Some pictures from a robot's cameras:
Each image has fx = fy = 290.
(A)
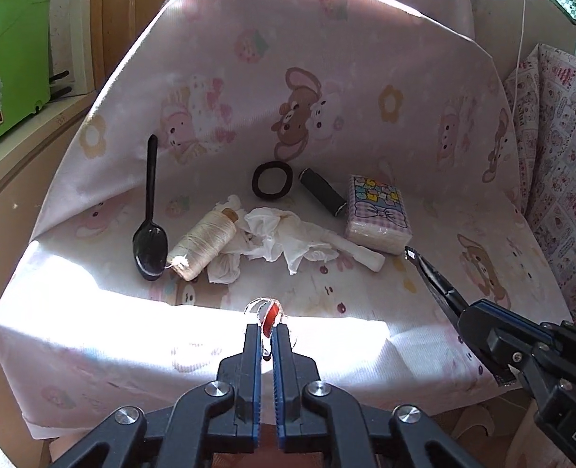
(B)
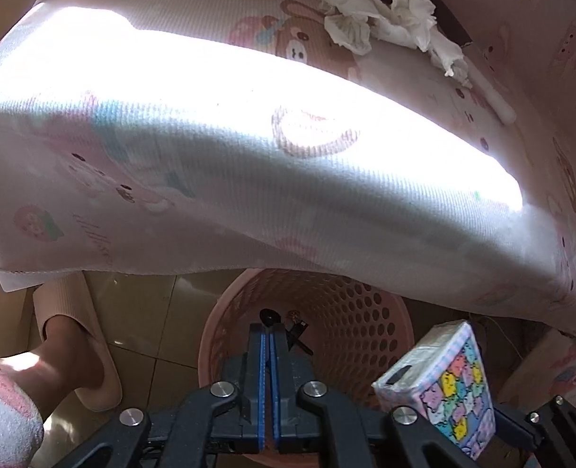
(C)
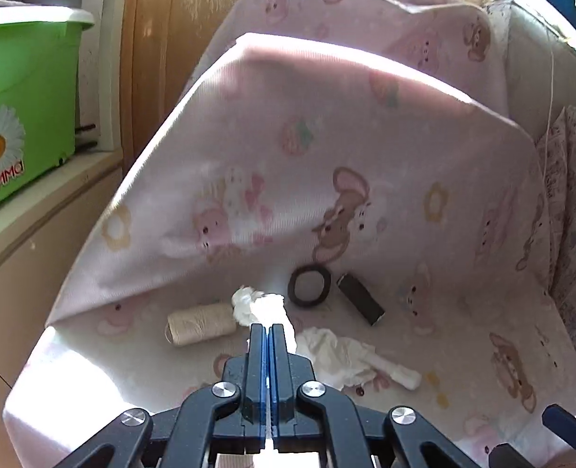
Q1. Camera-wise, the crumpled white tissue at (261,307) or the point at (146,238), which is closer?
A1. The crumpled white tissue at (261,307)

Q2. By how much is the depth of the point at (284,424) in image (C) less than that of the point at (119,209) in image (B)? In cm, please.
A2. 6.0 centimetres

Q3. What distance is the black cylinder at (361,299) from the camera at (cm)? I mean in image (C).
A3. 24.0 centimetres

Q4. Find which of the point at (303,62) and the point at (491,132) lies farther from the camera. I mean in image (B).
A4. The point at (491,132)

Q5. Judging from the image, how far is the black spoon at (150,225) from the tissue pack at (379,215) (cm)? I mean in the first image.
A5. 17.0 centimetres

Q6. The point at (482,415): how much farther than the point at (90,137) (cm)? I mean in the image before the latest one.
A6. 2.2 centimetres

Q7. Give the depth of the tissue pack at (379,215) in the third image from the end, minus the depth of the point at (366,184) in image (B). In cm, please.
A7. 13.7 centimetres

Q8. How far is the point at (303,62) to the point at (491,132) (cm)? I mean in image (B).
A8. 11.1 centimetres

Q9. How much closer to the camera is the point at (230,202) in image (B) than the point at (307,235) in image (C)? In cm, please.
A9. 14.4 centimetres

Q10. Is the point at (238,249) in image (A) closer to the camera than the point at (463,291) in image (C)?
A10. Yep

